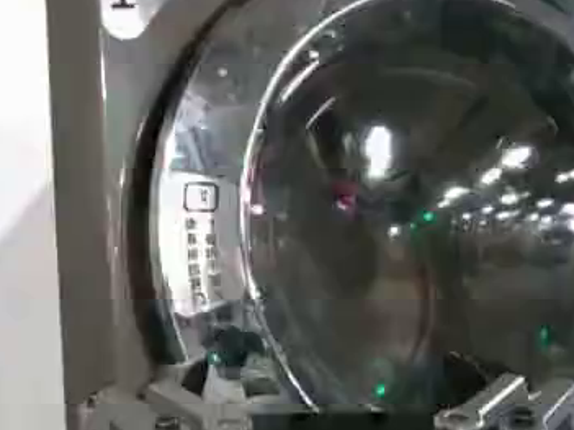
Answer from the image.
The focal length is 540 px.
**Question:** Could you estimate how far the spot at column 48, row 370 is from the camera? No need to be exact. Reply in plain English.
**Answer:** Close to 1113 millimetres.

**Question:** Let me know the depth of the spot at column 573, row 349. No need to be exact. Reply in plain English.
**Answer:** 517 millimetres.

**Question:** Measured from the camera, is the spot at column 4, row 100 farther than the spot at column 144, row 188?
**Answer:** Yes

